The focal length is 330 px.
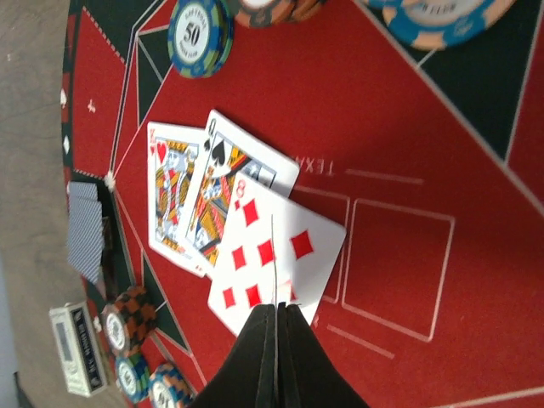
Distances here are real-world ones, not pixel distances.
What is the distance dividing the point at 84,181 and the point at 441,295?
0.953 ft

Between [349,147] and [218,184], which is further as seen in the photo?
[218,184]

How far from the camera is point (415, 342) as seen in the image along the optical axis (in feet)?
0.391

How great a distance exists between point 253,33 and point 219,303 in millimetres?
139

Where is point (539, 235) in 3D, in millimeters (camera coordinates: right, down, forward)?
(75, 9, 92)

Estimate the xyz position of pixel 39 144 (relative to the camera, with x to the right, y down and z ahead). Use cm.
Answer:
(-25.6, -6.5, 36.4)

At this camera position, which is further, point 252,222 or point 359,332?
point 252,222

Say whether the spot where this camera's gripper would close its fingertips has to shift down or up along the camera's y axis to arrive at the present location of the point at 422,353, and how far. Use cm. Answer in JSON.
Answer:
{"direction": "down", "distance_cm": 1.9}

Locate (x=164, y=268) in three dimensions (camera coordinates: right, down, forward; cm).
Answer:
(-7.2, 4.3, 22.4)

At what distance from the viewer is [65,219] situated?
1.126ft

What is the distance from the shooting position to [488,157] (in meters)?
0.097

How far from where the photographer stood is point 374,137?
4.68 inches

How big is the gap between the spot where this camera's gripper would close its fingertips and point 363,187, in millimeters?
60

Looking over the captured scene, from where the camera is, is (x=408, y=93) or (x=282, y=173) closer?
(x=408, y=93)

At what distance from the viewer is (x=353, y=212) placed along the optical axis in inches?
5.05

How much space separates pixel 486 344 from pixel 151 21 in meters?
0.227

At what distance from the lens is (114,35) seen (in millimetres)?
225

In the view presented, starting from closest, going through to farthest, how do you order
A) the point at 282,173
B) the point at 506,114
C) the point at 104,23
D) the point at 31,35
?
1. the point at 506,114
2. the point at 282,173
3. the point at 104,23
4. the point at 31,35

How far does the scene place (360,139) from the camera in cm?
12.2

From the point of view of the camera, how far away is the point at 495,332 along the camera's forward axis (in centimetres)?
10.2

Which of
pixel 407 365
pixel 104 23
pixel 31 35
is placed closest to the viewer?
pixel 407 365

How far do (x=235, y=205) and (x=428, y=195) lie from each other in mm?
89

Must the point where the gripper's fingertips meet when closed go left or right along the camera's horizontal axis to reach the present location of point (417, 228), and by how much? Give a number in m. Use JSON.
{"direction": "right", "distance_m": 0.049}

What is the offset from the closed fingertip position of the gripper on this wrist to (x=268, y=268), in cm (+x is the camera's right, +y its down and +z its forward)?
(-0.3, -0.4, 6.2)

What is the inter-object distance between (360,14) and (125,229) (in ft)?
0.709

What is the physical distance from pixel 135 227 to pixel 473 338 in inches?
8.47

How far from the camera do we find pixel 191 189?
0.189 m
